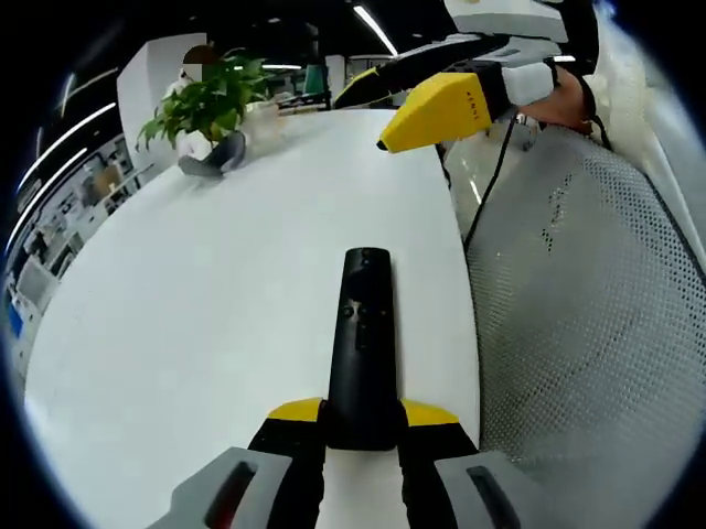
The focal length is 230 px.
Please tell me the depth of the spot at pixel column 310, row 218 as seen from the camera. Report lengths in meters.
Approximately 0.255m.
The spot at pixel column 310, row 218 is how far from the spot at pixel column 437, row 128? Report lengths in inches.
Approximately 8.3in.
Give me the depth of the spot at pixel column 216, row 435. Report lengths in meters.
Approximately 0.104m.
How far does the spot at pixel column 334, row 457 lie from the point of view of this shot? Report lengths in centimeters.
Approximately 10.2cm.
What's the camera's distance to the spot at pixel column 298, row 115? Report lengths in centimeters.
Approximately 106.2cm.
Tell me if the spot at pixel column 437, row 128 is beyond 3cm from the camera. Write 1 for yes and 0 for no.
1
